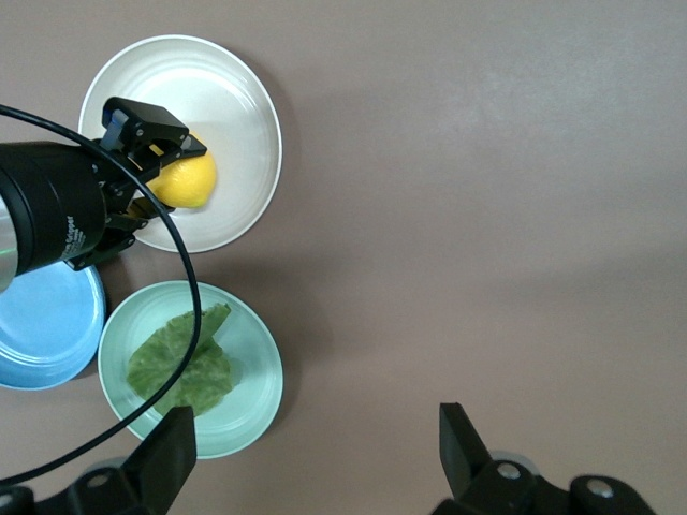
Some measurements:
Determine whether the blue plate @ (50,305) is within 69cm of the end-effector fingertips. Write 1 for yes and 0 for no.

1

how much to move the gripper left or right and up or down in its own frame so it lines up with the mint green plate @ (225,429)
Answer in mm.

118 left, 159 down

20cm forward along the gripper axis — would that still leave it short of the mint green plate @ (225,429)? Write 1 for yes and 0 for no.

1

